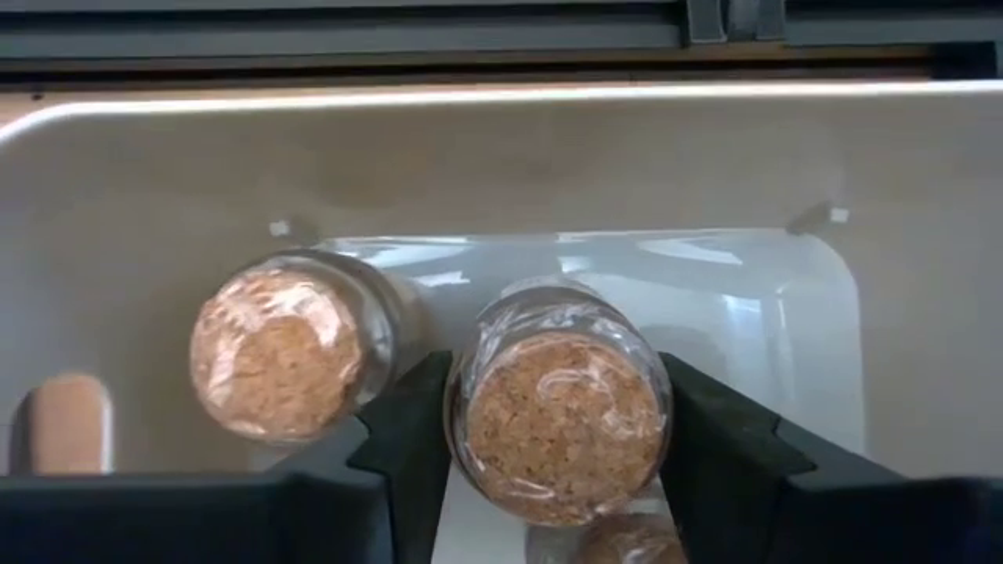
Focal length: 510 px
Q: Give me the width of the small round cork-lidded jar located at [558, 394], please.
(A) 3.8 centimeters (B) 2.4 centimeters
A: A
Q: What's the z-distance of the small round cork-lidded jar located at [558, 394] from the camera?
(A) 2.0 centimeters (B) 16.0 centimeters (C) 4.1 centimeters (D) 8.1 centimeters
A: D
